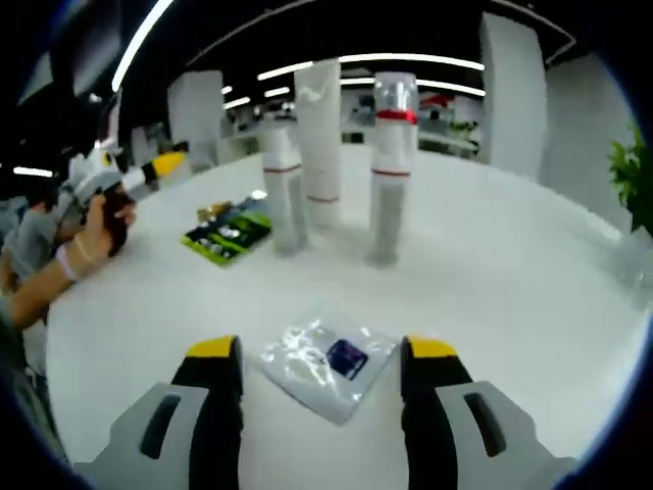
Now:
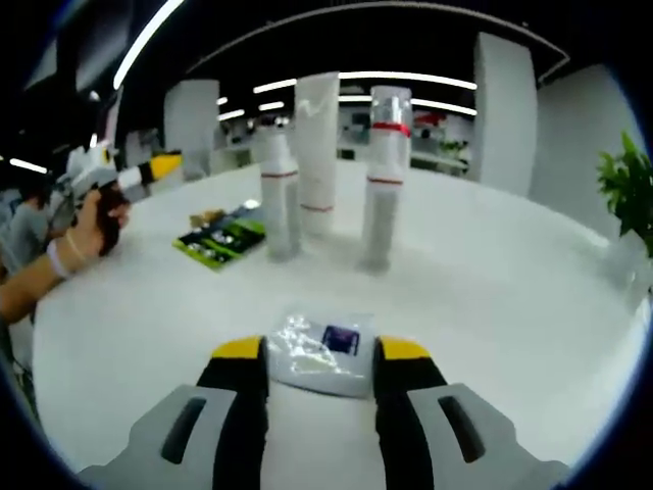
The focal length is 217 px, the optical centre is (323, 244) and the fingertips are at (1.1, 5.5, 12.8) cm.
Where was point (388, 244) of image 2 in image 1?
[395, 238]
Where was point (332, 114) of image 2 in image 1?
[335, 100]
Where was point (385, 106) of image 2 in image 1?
[389, 92]
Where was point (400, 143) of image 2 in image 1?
[406, 131]
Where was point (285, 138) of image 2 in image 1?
[286, 132]
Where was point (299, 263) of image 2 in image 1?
[306, 256]
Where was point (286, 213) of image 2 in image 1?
[290, 207]
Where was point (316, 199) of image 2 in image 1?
[322, 190]
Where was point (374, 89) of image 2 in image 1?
[378, 75]
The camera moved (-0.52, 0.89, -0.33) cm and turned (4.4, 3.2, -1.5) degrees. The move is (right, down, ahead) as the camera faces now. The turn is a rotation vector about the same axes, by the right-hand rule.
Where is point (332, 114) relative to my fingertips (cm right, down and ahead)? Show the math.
Same point in image 1: (335, 100)
Lens distortion: too large to triangulate
Depth by eye ≈ 19.2 cm
Right of the camera ≈ 0.9 cm
Down from the camera ≈ -13.2 cm
From the fingertips = (right, down, depth) − fingertips = (0.9, -13.2, 19.2) − (1.1, 5.5, 12.8) = (-0.2, -18.7, 6.4) cm
Between the fingers? no
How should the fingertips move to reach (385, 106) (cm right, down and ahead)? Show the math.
Same point in image 1: (389, 92)
Lens distortion: too large to triangulate
Depth by eye ≈ 16.3 cm
Right of the camera ≈ 5.7 cm
Down from the camera ≈ -12.6 cm
From the fingertips = (right, down, depth) − fingertips = (5.7, -12.6, 16.3) − (1.1, 5.5, 12.8) = (4.6, -18.1, 3.5) cm
Between the fingers? no
